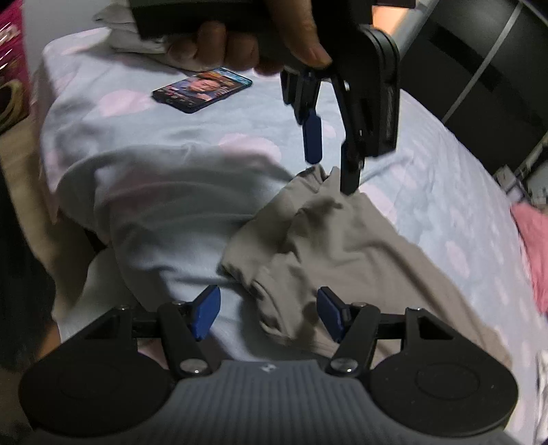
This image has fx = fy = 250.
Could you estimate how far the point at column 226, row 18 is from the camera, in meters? It's roughly 0.10 m from the lens.
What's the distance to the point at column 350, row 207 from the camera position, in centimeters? I'd say 24 cm.
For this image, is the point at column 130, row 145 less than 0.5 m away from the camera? yes
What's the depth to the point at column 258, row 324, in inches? Somewhere near 7 in.
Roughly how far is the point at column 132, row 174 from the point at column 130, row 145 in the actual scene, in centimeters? Around 4 cm.
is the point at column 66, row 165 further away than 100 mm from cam yes
